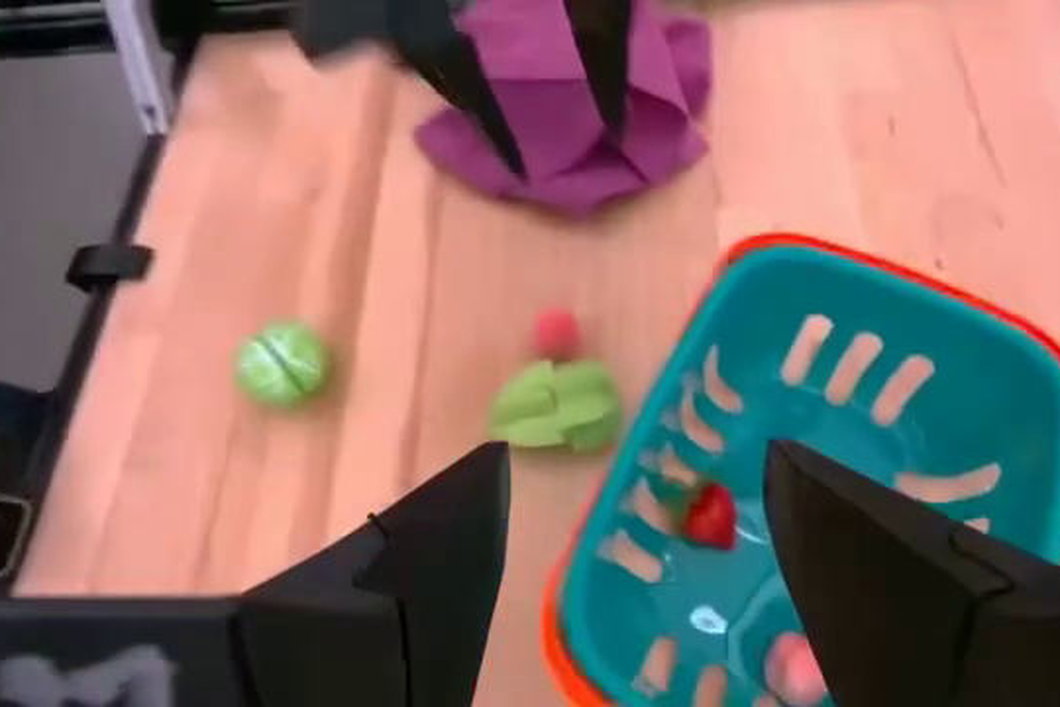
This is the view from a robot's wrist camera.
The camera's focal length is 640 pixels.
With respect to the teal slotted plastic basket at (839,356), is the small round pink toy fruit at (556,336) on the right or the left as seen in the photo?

left

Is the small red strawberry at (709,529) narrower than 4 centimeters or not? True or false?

true

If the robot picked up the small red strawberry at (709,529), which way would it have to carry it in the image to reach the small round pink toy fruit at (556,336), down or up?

up

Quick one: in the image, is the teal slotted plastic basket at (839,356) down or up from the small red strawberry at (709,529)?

up

